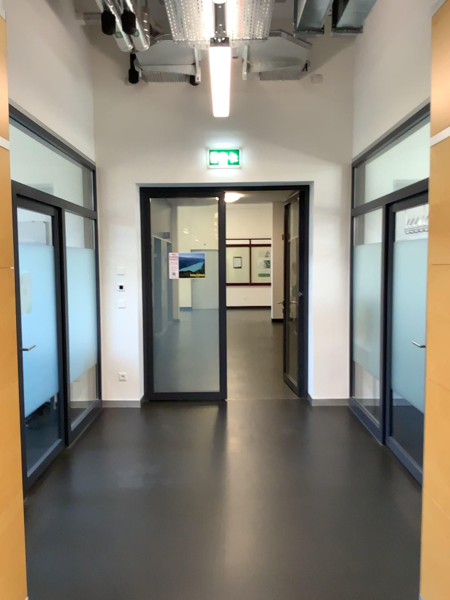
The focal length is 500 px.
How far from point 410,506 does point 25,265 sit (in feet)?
10.4

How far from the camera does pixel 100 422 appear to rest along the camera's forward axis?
4.95 m

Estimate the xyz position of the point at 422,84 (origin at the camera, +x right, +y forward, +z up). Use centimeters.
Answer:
(135, 339, 143)

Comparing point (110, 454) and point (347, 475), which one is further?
point (110, 454)

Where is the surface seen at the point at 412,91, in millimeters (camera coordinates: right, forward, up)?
(1345, 3545, 1442)

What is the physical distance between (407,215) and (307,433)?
2096 millimetres

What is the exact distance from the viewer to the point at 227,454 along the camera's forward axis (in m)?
4.06

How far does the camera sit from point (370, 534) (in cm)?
288

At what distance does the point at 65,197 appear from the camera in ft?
13.9

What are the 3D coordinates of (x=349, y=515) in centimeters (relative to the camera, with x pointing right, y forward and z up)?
(78, 309, -138)

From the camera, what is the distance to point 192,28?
374 centimetres

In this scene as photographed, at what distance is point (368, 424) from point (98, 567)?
9.37 feet

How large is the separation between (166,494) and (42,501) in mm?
828

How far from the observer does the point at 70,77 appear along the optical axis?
14.8 ft

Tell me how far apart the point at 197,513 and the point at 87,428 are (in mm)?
1952

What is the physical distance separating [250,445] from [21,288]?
225 cm

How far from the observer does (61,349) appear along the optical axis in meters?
4.17

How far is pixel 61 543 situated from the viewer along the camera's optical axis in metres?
2.84

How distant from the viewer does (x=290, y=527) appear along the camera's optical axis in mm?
2967

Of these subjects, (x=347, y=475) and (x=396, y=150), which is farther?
(x=396, y=150)
